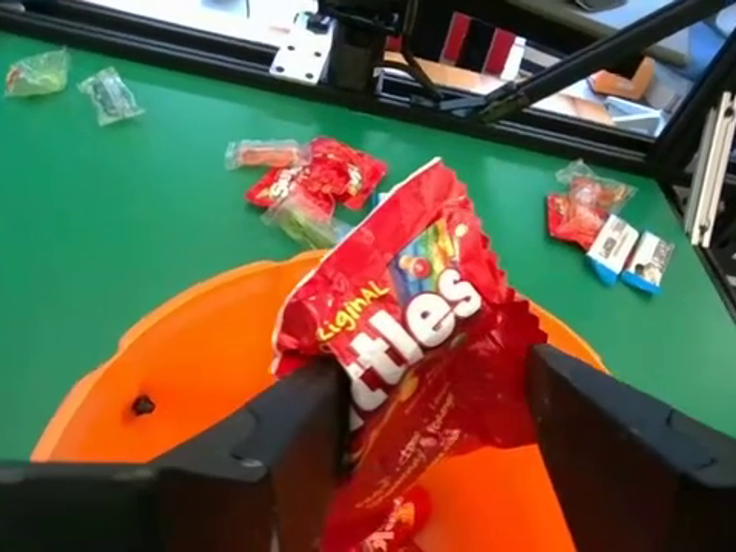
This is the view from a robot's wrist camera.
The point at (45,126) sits 40.2 centimetres from the camera.
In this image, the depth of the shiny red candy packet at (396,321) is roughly 9.1 centimetres.
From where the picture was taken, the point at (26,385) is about 25.9 centimetres away.
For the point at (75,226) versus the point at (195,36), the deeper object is the point at (195,36).
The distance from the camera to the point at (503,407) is 10.3 centimetres.
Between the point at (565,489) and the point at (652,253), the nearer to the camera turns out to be the point at (565,489).
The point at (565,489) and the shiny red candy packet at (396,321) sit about 4.1 centimetres from each other.
